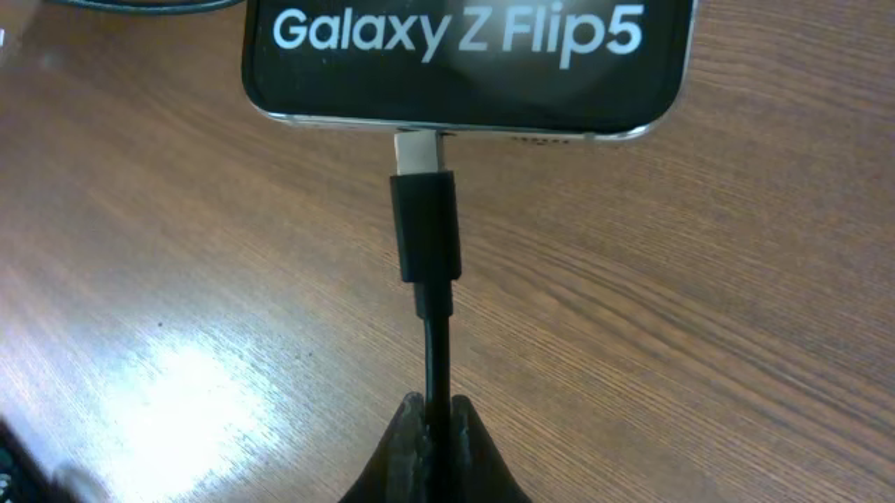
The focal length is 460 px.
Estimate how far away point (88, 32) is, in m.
0.545
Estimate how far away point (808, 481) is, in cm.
21.1
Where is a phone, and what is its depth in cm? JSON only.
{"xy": [520, 67], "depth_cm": 6.7}
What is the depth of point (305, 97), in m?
0.077
